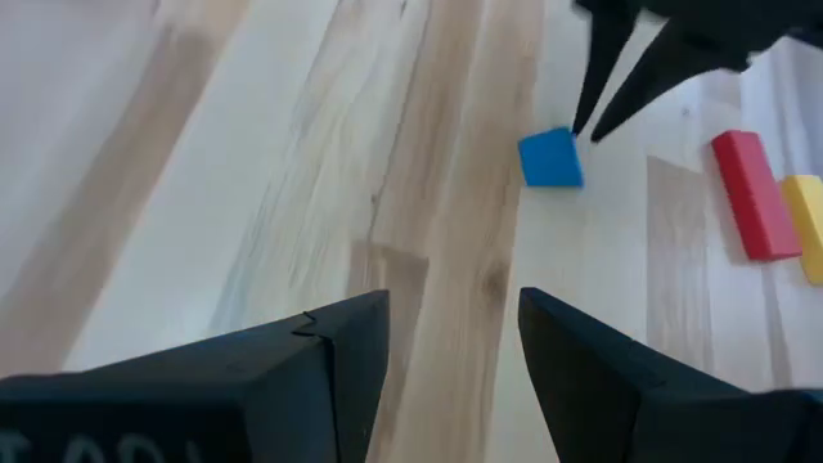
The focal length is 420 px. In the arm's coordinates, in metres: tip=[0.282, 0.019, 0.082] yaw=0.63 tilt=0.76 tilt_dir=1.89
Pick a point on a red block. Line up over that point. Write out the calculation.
Red block: pixel (759, 207)
Spot straight below the gripper: (382, 346)
Gap right in the image ~ 0.244 m
Gap up in the image ~ 0.093 m
Image right, in the arm's axes = (cos(yaw), sin(yaw)) = (cos(0.63), sin(0.63)) = (0.808, 0.589)
Image up, in the arm's axes = (-sin(yaw), cos(yaw)) = (-0.589, 0.808)
Move = gap right * image right + gap up * image up = 0.244 * (0.808, 0.589) + 0.093 * (-0.589, 0.808) = (0.142, 0.219) m
Target = tip + move = (0.282, 0.019) + (0.142, 0.219) = (0.424, 0.238) m
Length of the move = sqrt(0.142**2 + 0.219**2) = 0.261 m
Lined up before moving (within 0.02 m)? 0.261 >= 0.02, so no
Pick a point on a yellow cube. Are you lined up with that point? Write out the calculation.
Yellow cube: pixel (801, 187)
Spot straight below the gripper: (382, 346)
Gap right in the image ~ 0.290 m
Gap up in the image ~ 0.116 m
Image right, in the arm's axes = (cos(yaw), sin(yaw)) = (cos(0.63), sin(0.63)) = (0.808, 0.589)
Image up, in the arm's axes = (-sin(yaw), cos(yaw)) = (-0.589, 0.808)
Move = gap right * image right + gap up * image up = 0.290 * (0.808, 0.589) + 0.116 * (-0.589, 0.808) = (0.166, 0.265) m
Target = tip + move = (0.282, 0.019) + (0.166, 0.265) = (0.448, 0.284) m
Length of the move = sqrt(0.166**2 + 0.265**2) = 0.313 m
Lined up (within 0.02 m)? 0.313 >= 0.02, so no
